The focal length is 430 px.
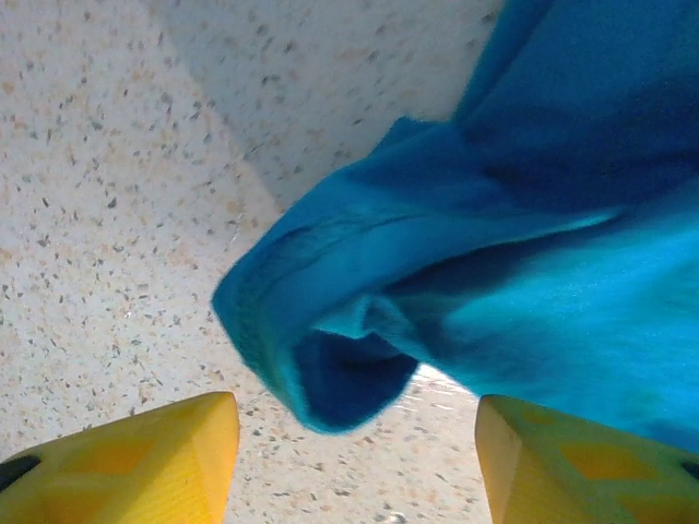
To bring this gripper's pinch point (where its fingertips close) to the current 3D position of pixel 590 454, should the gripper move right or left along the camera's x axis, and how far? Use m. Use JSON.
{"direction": "right", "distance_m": 0.038}

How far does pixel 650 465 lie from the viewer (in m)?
0.06

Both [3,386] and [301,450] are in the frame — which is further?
[3,386]

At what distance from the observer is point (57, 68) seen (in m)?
0.14

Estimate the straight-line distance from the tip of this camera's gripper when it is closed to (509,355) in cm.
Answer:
4.8

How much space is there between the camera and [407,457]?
0.14m

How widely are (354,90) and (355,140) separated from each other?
1.4 centimetres

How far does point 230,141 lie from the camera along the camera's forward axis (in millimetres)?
130

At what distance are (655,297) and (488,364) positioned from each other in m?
0.04

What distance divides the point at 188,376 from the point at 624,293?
0.14 meters

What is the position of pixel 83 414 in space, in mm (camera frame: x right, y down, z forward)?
(-109, 63, 173)

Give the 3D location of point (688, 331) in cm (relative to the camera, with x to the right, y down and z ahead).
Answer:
(8.6, 1.8, 10.6)

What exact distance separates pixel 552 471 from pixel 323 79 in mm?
106

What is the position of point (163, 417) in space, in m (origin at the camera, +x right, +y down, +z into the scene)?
(-0.034, 0.029, 0.077)

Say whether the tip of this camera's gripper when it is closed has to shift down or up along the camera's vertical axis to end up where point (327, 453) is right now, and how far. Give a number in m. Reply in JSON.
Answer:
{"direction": "down", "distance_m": 0.034}

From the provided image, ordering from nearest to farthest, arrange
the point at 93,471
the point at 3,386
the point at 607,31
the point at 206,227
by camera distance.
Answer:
the point at 93,471
the point at 607,31
the point at 206,227
the point at 3,386

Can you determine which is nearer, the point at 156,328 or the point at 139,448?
the point at 139,448

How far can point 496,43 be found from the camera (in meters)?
0.11

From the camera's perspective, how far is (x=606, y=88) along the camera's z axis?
0.10 metres

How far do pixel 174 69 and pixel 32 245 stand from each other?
8.9 cm

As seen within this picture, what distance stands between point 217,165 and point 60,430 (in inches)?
5.44

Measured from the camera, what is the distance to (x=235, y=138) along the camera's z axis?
0.423ft

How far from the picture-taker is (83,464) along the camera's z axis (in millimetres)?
65

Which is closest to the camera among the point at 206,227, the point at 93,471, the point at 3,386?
the point at 93,471

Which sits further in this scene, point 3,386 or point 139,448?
point 3,386

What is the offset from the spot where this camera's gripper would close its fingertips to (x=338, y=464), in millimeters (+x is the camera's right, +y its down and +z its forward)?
(-5, 38, 57)

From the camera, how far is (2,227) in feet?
0.52
